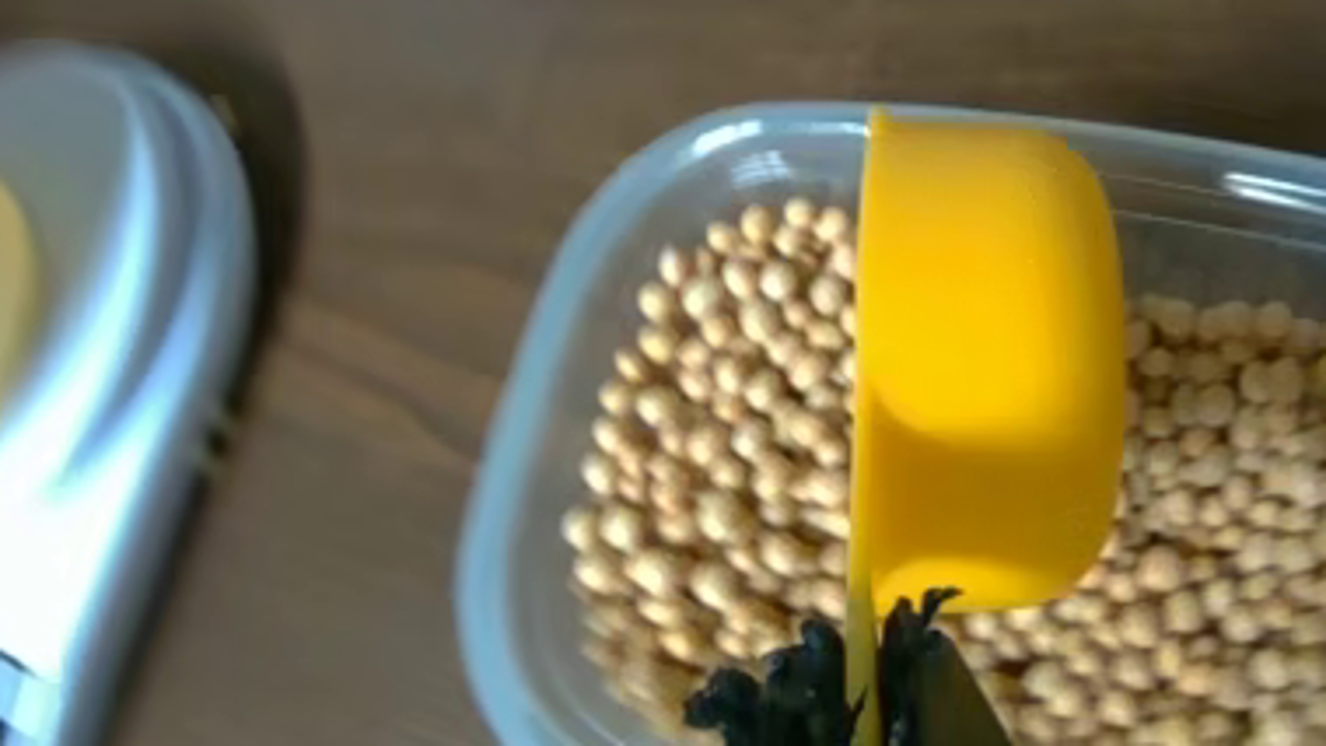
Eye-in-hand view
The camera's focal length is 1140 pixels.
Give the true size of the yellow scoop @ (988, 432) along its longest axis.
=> 5.8 cm
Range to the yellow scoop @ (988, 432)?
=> 11.8 cm
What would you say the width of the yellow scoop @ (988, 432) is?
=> 2.9 cm
